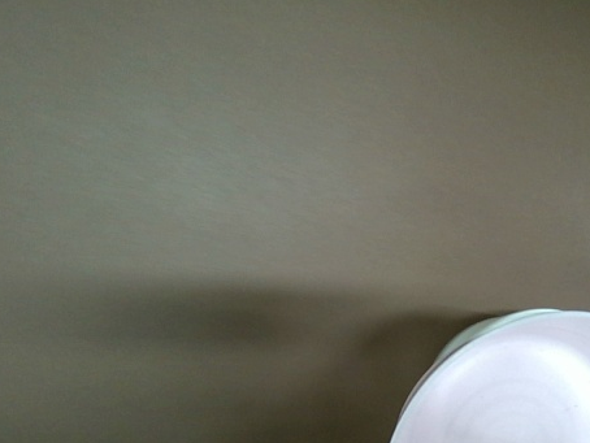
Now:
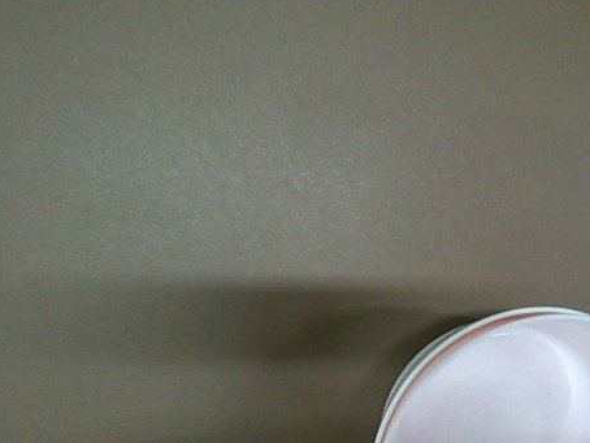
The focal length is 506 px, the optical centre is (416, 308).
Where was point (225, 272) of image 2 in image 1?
[302, 278]
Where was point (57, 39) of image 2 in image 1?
[198, 114]
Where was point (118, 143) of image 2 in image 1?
[234, 185]
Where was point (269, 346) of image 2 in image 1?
[330, 331]
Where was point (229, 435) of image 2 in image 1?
[299, 396]
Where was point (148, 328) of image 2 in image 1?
[247, 316]
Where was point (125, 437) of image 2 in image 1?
[226, 395]
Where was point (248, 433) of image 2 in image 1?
[312, 394]
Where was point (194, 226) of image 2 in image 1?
[282, 245]
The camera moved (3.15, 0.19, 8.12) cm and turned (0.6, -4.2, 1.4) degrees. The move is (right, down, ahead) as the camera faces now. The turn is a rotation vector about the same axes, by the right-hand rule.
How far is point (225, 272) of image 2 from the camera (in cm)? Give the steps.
Same point in image 1: (302, 278)
Lens distortion: small
Without the rotation = (302, 278) rotated by (-0.6, 4.2, -1.4) degrees = (340, 286)
Disparity in x = 340 − 225 = 115 px
Pixels from centre = 340 − 416 = -76 px
Depth = (focal length × move right − pixels from centre × move ahead) / disparity = (506 × 3.15 − (-76) × 8.12) / 115 = (1593.9 − (-617.12)) / 115 = 2211.02 / 115 = 19.2 cm
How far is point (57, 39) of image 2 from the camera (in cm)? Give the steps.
Same point in image 1: (198, 114)
Lens distortion: small
Without the rotation = (198, 114) rotated by (-0.6, 4.2, -1.4) degrees = (237, 130)
Disparity in x = 237 − 57 = 180 px
Pixels from centre = 237 − 416 = -179 px
Depth = (focal length × move right − pixels from centre × move ahead) / disparity = (506 × 3.15 − (-179) × 8.12) / 180 = (1593.9 − (-1453.48)) / 180 = 3047.38 / 180 = 16.9 cm
